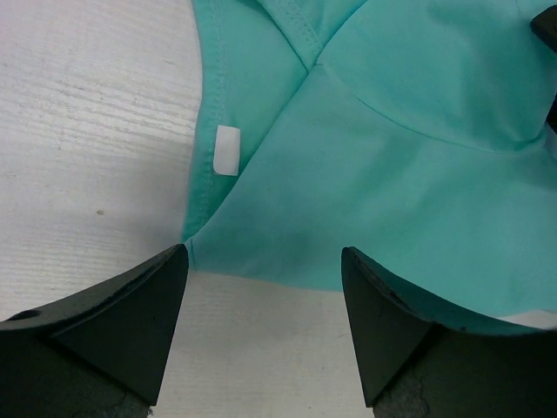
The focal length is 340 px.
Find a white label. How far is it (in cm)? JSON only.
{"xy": [227, 143], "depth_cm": 19.2}
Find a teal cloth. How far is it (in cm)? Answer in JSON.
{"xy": [389, 117], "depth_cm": 21.1}
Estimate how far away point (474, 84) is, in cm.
22.3
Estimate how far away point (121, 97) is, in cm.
17.4
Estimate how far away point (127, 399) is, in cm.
9.1
